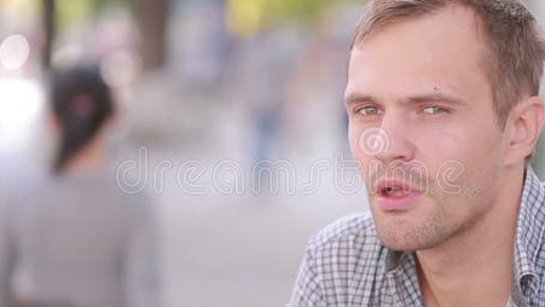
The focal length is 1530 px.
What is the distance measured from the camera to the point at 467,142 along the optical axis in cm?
256

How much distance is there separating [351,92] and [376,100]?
47 millimetres

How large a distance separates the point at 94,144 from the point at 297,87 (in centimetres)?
1817

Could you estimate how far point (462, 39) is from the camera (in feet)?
8.29

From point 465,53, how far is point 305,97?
77.5ft

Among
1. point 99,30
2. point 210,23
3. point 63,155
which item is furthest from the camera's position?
point 99,30

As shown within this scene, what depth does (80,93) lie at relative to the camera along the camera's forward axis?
197 inches

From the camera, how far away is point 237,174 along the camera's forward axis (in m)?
19.8

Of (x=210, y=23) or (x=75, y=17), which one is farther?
(x=75, y=17)

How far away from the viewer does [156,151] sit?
24.0 m

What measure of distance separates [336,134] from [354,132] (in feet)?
77.5

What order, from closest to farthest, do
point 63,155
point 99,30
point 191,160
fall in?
1. point 63,155
2. point 191,160
3. point 99,30

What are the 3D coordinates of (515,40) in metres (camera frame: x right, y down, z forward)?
(0.41, -0.19, 2.58)

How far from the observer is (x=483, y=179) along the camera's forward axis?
2.59 meters

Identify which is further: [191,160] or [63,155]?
[191,160]

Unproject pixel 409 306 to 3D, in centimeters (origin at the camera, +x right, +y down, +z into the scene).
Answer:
(23, 26, 262)

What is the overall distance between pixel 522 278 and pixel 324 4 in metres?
49.1

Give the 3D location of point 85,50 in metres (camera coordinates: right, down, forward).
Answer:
(-4.94, -2.73, 40.60)

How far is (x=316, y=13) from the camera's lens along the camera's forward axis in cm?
5103

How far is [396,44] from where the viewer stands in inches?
99.3

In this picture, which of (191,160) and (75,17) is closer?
(191,160)

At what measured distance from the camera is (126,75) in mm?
38951

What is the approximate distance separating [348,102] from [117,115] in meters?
2.63
